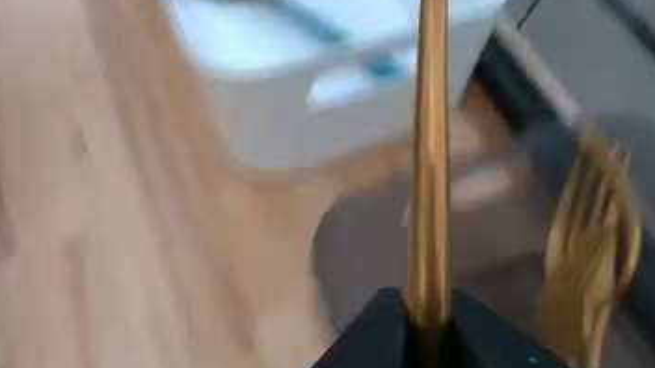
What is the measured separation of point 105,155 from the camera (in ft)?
0.998

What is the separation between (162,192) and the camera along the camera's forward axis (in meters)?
0.292

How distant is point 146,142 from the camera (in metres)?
0.308

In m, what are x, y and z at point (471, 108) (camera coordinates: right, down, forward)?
(0.077, -0.040, 0.316)

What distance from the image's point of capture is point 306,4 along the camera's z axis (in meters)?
0.358

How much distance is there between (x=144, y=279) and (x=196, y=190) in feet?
0.161

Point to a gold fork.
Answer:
(432,92)

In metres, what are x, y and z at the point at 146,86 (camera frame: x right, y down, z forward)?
(-0.094, -0.051, 0.329)

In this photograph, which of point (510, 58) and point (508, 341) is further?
point (510, 58)

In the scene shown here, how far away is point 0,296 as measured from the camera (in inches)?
10.39

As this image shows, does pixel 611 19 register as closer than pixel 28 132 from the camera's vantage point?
No

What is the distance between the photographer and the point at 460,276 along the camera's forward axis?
0.869 feet

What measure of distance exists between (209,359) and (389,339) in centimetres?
18.1

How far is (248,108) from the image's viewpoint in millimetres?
247

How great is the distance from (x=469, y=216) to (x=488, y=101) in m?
0.073

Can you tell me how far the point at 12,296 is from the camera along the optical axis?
264mm

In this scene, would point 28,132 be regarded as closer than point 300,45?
Yes

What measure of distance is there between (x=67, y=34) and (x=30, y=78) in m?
0.035
